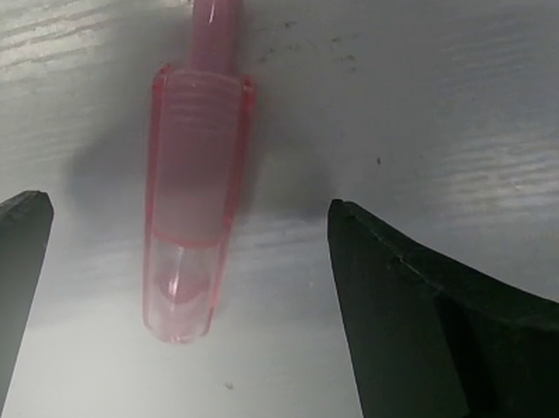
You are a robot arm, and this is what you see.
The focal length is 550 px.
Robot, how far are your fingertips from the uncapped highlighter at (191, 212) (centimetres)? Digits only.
0.5

